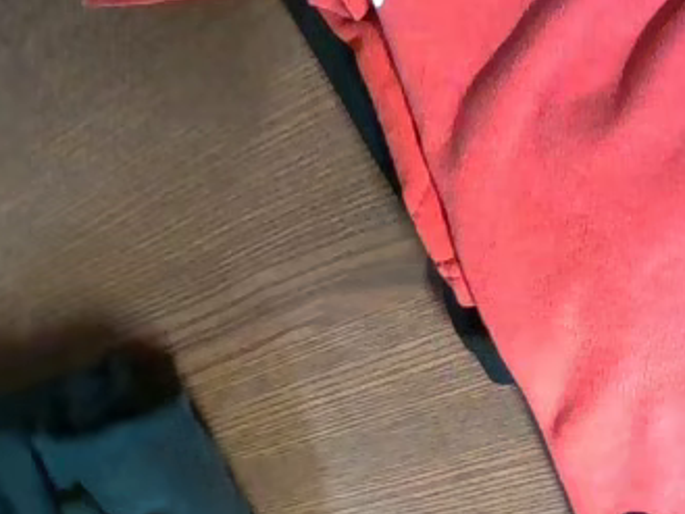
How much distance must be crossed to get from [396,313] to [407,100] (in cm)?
7.6

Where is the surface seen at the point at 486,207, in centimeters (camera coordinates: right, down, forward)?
(3.8, -1.3, 18.8)

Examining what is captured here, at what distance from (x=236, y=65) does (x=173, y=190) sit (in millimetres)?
50

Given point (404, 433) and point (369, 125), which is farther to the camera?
point (404, 433)

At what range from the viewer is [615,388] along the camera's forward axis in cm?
20.2

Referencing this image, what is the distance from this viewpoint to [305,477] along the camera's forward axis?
26.4 cm

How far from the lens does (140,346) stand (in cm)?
26.6

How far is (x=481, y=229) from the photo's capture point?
0.624 ft

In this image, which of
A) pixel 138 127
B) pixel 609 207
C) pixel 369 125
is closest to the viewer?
pixel 609 207

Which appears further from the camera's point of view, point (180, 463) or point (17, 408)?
point (17, 408)

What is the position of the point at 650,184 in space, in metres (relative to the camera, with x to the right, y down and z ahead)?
(0.077, -0.018, 0.177)

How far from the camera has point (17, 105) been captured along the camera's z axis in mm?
248

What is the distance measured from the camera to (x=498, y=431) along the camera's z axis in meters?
0.239

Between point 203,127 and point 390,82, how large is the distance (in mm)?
74

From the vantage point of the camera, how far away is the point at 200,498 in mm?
236

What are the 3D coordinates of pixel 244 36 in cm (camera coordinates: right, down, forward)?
(-3.2, -7.1, 22.2)

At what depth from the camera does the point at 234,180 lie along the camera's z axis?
9.30 inches

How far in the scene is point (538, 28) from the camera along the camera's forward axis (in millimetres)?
173

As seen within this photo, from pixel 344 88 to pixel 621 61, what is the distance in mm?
81

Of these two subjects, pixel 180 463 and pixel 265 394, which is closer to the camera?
pixel 180 463

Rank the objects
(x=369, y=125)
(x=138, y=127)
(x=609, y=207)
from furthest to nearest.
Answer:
1. (x=138, y=127)
2. (x=369, y=125)
3. (x=609, y=207)

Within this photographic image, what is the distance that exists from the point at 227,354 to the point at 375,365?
0.058 m

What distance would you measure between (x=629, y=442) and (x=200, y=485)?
144mm
